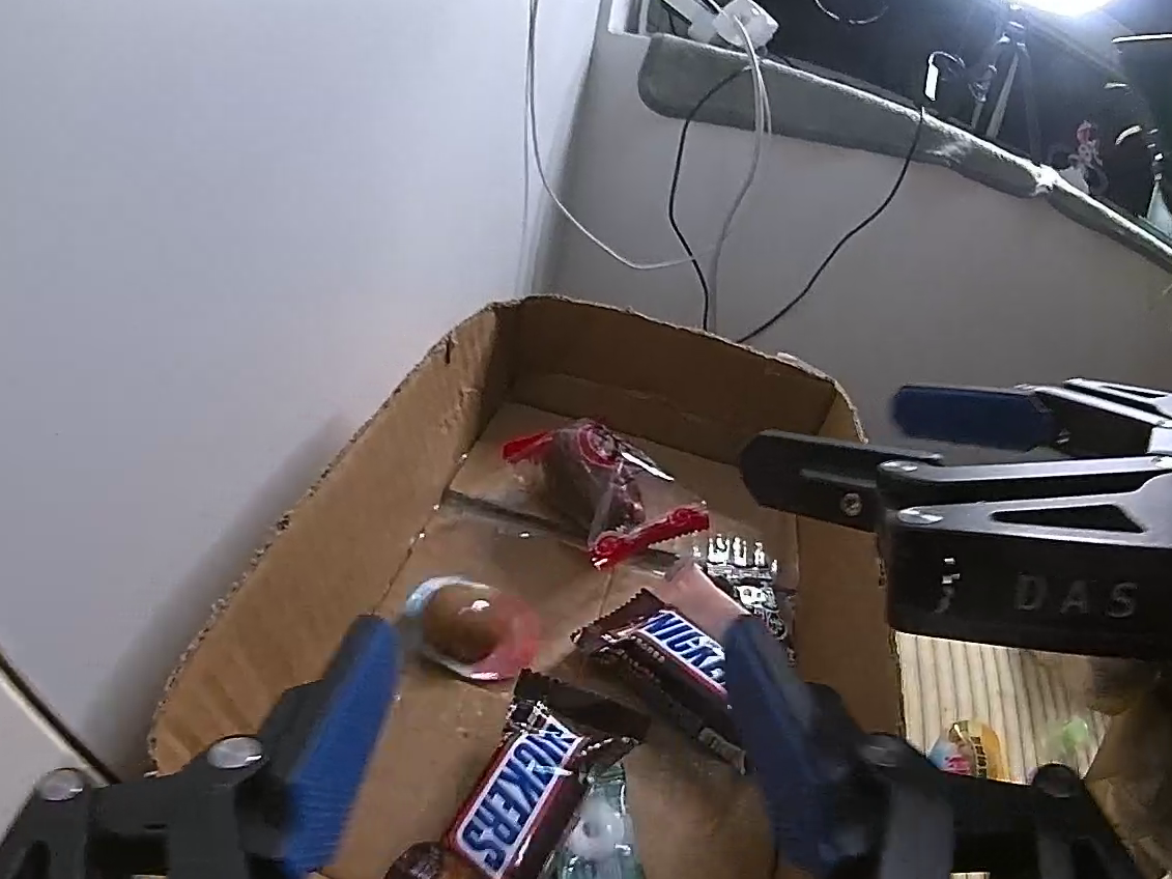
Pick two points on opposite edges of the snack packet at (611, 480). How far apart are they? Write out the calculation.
Actual span ≈ 4.0 cm
Opposite edges: (565, 520), (643, 454)
Apparent span = sqrt((643 - 565)^2 + (520 - 454)^2) = 102 px
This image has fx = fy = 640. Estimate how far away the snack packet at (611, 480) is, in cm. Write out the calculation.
Distance = focal length * actual span / apparent span = 640 * 4.0 / 102 = 25.1 cm
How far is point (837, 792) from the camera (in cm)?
6.6
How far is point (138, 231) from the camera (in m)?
0.13
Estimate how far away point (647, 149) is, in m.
0.56
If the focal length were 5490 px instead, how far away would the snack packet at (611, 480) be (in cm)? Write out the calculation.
Distance = focal length * actual span / apparent span = 5490 * 4.0 / 102 = 215.3 cm
